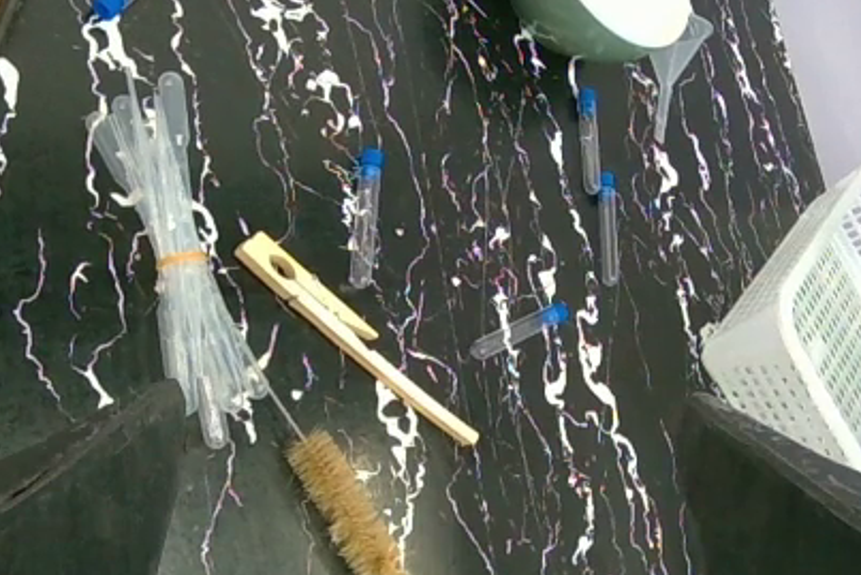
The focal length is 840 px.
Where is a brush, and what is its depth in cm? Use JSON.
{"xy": [334, 488], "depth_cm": 42.7}
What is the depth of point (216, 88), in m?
0.466
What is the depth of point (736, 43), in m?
0.821
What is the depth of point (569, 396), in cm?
56.4
